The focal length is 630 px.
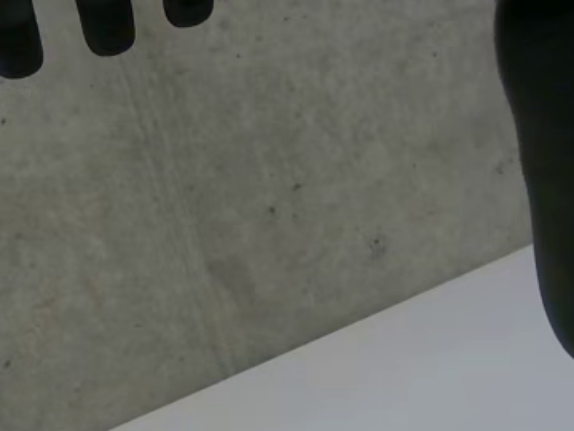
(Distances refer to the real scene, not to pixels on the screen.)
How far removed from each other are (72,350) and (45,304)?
0.05 metres

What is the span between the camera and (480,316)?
2.050 feet

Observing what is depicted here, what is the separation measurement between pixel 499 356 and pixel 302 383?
0.17 metres

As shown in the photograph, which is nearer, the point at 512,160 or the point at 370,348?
the point at 370,348

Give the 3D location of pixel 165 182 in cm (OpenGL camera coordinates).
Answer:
(-12.4, 3.3, -63.0)

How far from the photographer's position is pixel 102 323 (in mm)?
599

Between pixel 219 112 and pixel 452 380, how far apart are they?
0.35 m

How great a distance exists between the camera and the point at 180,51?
25.23 inches

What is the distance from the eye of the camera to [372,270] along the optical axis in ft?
2.41

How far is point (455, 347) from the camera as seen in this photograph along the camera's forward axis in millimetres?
568

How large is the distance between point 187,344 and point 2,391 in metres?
0.19

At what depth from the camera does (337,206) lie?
2.352 ft

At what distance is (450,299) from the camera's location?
27.86 inches

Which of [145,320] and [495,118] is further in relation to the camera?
[495,118]

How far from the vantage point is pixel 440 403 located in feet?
1.54

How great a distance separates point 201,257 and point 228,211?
0.187 ft

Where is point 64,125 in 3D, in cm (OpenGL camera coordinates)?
(-21.4, 8.7, -58.7)

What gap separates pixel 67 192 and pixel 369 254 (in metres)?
0.34

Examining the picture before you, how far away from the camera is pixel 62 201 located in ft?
1.92

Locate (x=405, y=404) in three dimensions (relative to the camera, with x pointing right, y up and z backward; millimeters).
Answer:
(90, -144, -483)
